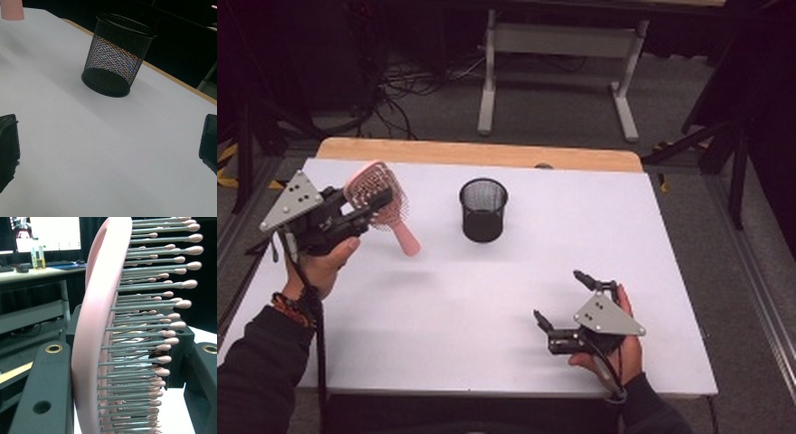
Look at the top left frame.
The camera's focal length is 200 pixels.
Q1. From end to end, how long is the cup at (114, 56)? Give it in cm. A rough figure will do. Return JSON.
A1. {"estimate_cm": 13}

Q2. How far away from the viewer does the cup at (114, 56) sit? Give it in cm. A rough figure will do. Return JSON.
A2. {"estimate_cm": 26}

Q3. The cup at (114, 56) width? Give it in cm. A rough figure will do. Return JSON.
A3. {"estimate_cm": 8}

